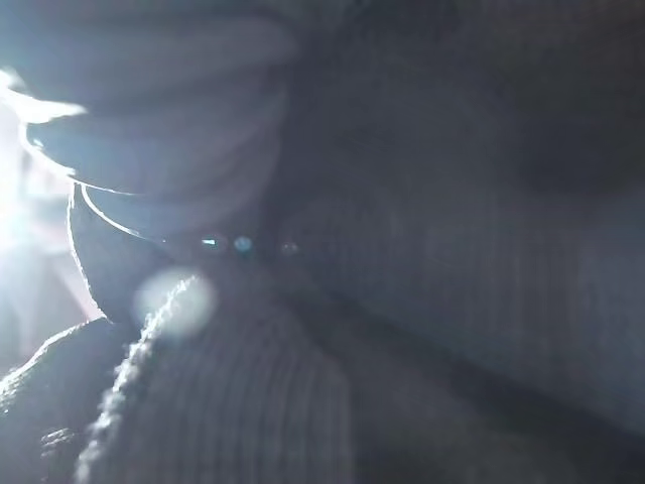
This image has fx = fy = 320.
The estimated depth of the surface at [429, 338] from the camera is 7.1 centimetres.
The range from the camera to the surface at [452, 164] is 8.0 centimetres.
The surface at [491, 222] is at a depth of 7.4 centimetres.
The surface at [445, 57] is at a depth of 7.8 centimetres.
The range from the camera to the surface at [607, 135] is 6.9 centimetres.
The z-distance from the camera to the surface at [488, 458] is 5.1 centimetres.
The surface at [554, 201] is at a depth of 7.2 centimetres.
